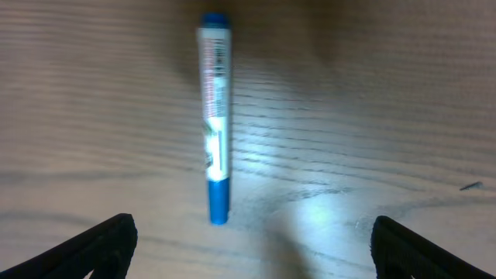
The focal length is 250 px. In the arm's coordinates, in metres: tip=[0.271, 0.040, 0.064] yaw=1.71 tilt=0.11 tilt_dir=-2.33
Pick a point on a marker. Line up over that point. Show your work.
Marker: pixel (214, 31)
Spot straight below the gripper: (257, 146)
Gap right in the image ~ -0.024 m
Gap up in the image ~ 0.071 m
Image right, in the arm's axes = (cos(yaw), sin(yaw)) = (cos(1.71), sin(1.71)) = (-0.139, 0.990)
Image up, in the arm's axes = (-sin(yaw), cos(yaw)) = (-0.990, -0.139)
Move = gap right * image right + gap up * image up = -0.024 * (-0.139, 0.990) + 0.071 * (-0.990, -0.139) = (-0.067, -0.034) m
Goal = tip + move = (0.271, 0.040) + (-0.067, -0.034) = (0.204, 0.006) m
Length of the move = sqrt((-0.067)**2 + (-0.034)**2) = 0.075 m
Lined up before the move (within 0.02 m)? 0.075 >= 0.02, so no
